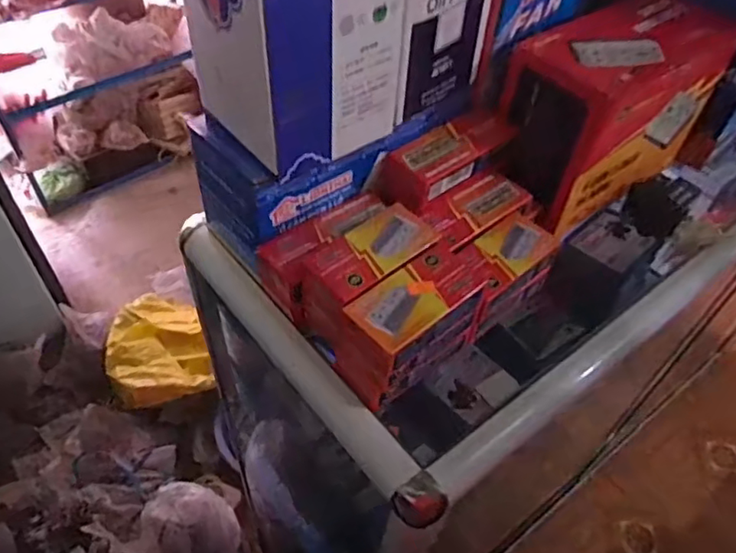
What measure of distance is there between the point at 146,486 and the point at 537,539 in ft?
3.352

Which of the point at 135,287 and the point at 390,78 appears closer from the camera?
the point at 390,78

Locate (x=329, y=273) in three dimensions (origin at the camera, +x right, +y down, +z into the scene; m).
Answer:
(-0.031, -0.003, 0.463)

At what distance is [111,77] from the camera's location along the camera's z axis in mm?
2297

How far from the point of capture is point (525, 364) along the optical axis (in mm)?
683

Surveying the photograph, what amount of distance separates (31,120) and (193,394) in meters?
1.290

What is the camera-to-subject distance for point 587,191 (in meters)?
0.615

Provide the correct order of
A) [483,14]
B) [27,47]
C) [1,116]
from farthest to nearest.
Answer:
[27,47] → [1,116] → [483,14]

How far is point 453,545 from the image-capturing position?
1640mm

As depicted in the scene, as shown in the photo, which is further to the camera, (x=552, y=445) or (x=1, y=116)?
(x=1, y=116)

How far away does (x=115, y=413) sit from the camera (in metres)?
1.643

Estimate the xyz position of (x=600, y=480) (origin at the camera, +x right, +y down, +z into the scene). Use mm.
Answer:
(676, 596, 1754)

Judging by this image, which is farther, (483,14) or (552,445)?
(552,445)

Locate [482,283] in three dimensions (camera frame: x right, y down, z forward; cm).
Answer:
(9.0, 0.5, 47.4)

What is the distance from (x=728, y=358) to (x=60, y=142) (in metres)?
2.518

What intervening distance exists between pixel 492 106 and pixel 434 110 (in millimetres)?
82

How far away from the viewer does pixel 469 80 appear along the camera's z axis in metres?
0.574

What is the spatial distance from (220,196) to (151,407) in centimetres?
117.7

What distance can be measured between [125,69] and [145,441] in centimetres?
156.6

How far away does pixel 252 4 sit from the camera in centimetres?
37.2

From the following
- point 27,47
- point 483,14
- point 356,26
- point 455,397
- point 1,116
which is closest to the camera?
point 356,26

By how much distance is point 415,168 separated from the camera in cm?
54.5

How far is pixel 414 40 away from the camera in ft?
1.578
